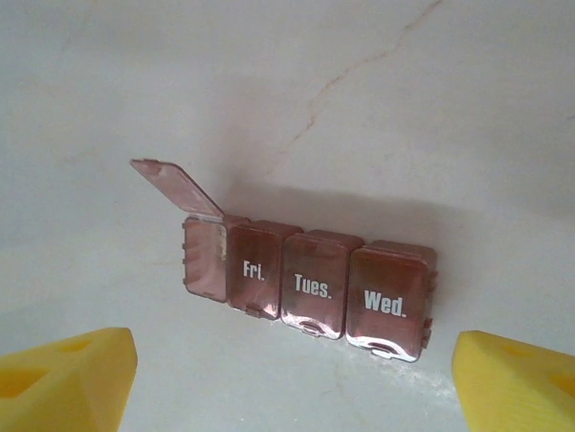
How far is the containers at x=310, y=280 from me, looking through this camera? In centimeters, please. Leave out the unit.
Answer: 14.8
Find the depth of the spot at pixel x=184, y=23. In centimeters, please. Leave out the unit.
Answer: 19.0
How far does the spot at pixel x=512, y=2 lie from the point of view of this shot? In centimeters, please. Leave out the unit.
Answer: 12.0
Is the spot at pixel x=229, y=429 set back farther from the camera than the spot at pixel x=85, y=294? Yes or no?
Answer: No.
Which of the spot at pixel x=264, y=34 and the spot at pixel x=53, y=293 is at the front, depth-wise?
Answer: spot at pixel x=264, y=34
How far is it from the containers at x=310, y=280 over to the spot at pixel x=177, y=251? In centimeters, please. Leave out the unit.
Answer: 9.8
